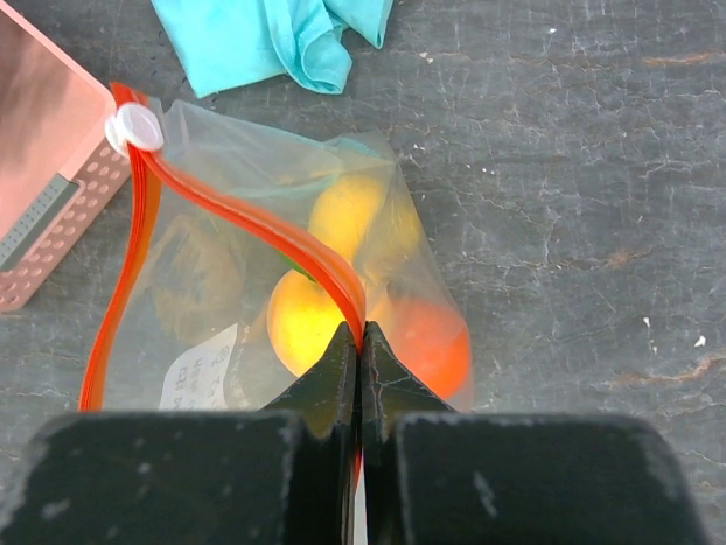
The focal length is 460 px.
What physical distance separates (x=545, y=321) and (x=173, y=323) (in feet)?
1.021

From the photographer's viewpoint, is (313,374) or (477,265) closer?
(313,374)

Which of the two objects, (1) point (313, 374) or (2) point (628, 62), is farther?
(2) point (628, 62)

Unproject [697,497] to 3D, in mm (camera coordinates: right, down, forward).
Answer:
(277, 186, 370)

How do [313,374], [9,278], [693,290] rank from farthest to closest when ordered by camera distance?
[693,290]
[9,278]
[313,374]

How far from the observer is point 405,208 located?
0.380m

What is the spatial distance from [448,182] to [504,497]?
36.9 centimetres

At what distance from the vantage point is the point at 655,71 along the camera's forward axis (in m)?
0.380

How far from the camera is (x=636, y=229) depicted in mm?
377

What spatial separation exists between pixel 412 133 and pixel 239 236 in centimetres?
16.8

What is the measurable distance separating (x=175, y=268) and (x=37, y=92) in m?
0.197

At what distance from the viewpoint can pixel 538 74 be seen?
0.382m

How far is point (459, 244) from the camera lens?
0.381 m

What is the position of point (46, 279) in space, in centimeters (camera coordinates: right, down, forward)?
(-27.2, 0.6, 38.9)

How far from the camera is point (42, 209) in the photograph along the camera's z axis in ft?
1.008

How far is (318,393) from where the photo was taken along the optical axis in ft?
0.288

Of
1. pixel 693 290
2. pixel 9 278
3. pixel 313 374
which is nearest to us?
pixel 313 374

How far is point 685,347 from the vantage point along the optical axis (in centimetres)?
37.4

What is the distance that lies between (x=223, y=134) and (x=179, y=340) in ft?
0.579

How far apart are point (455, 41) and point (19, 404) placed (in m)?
0.486

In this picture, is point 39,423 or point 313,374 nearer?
point 313,374

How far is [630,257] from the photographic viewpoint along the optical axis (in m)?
0.377

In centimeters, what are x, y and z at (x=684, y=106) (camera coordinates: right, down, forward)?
(27.0, -13.9, 37.8)
